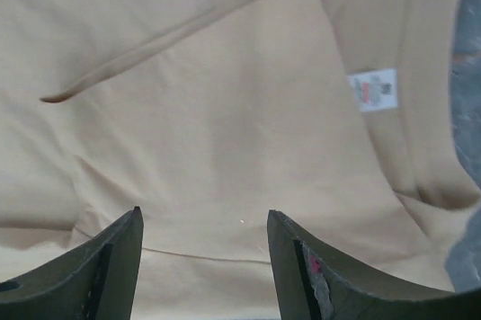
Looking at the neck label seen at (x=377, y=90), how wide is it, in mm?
roughly 26 millimeters
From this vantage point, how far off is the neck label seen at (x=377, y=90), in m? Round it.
roughly 0.22 meters
